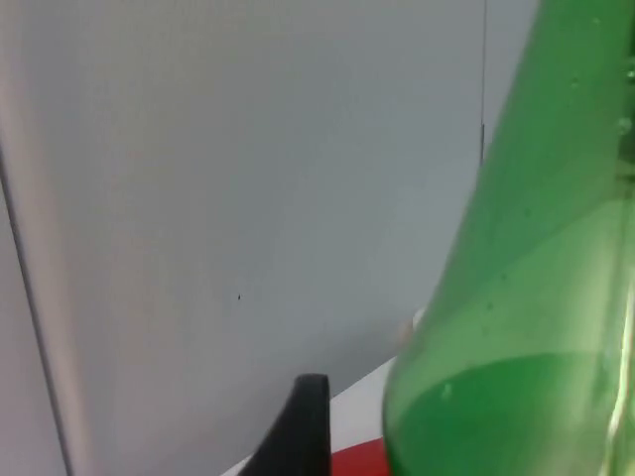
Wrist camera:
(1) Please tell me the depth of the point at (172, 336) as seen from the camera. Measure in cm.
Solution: It's roughly 31.2 cm from the lens.
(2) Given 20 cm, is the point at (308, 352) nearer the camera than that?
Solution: No
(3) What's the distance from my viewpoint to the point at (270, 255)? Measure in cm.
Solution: The camera is 35.0 cm from the point at (270, 255).
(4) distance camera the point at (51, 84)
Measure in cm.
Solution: Somewhere near 23.7 cm.
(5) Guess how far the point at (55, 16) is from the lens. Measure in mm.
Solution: Close to 231 mm.
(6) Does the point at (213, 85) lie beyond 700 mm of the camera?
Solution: No
